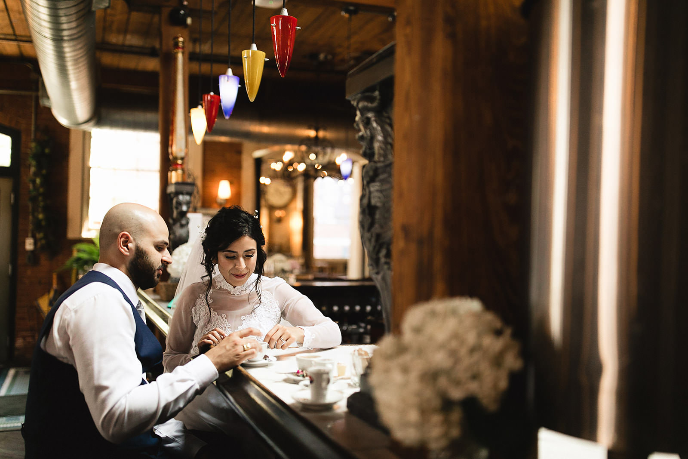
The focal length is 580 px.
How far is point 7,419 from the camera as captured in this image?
4496 millimetres

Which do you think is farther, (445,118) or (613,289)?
(445,118)

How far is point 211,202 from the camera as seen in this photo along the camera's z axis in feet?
31.1

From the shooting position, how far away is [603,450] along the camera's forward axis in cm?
120

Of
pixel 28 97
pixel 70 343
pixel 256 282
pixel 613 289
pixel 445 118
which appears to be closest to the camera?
pixel 613 289

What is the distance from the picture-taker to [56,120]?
802cm

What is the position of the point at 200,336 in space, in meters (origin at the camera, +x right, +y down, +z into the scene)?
(-0.63, 0.47, 2.56)

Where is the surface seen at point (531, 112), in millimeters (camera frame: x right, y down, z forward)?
(378, -236, 1169)

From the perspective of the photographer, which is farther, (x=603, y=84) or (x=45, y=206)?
(x=45, y=206)

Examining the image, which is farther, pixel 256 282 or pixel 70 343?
pixel 256 282

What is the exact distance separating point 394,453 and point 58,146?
27.1 feet

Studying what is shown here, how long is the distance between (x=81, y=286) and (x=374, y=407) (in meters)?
1.00

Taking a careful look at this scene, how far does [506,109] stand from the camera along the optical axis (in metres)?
1.27

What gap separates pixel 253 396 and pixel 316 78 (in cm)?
756

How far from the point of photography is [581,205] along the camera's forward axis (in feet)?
3.47

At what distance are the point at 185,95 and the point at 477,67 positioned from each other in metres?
4.90

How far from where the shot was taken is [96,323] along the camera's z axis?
162 centimetres

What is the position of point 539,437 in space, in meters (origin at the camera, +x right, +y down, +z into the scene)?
(0.43, 0.46, 1.28)

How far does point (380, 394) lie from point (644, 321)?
47 cm

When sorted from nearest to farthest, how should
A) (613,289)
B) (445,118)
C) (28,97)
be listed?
(613,289)
(445,118)
(28,97)

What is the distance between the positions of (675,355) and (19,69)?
8.73 metres

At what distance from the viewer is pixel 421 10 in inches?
48.2

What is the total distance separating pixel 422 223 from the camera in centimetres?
120
